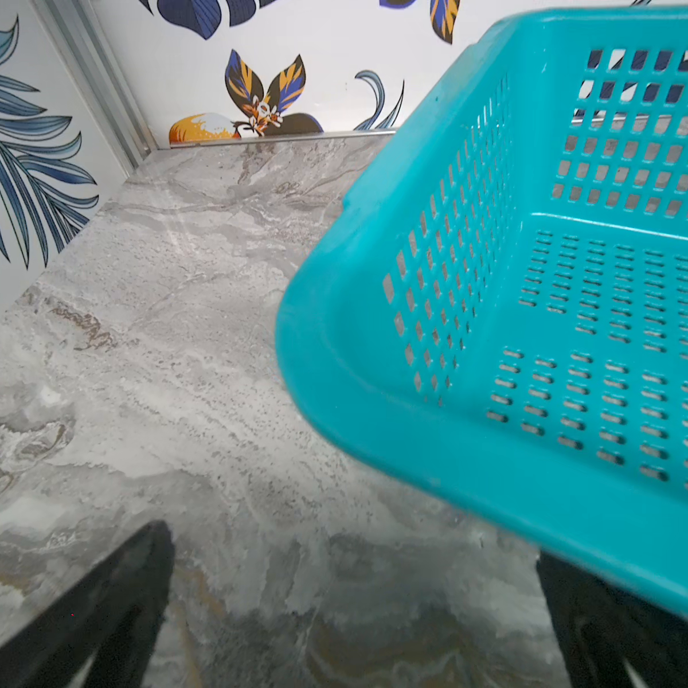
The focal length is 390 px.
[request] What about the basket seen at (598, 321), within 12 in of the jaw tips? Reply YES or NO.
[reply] YES.
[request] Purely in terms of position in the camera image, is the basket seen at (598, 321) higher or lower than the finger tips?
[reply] Higher.
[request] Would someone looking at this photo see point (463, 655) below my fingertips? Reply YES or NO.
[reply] YES.
